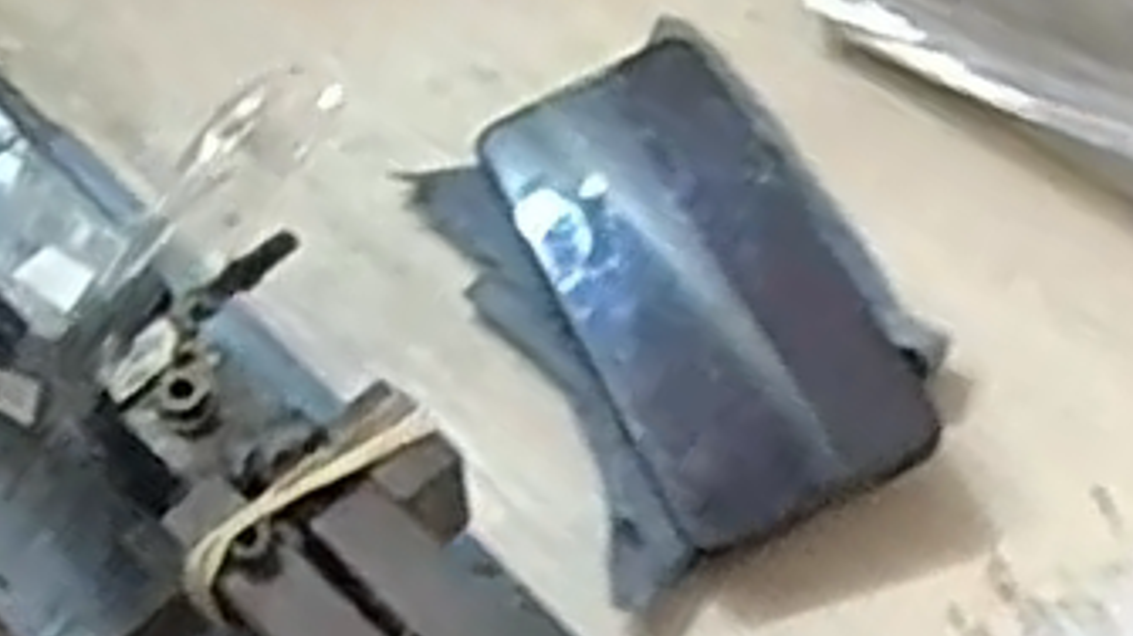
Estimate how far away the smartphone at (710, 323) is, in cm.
56.9
